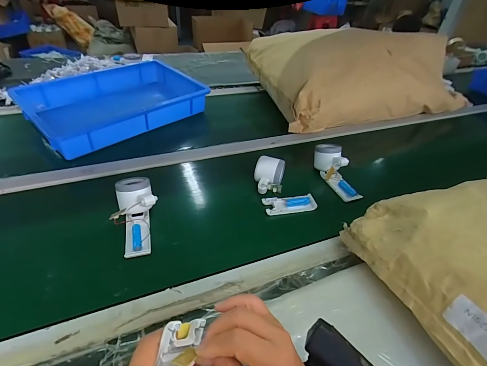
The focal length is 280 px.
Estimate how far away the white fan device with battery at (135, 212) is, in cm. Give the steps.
Endpoints: (137, 177), (126, 258)
Physical size ≈ 14.3 cm
Apparent size = √((137 - 126)² + (258 - 177)²) = 82 px
Distance from the camera = focal length × physical size / apparent size = 280 × 14.3 / 82 = 48.8 cm
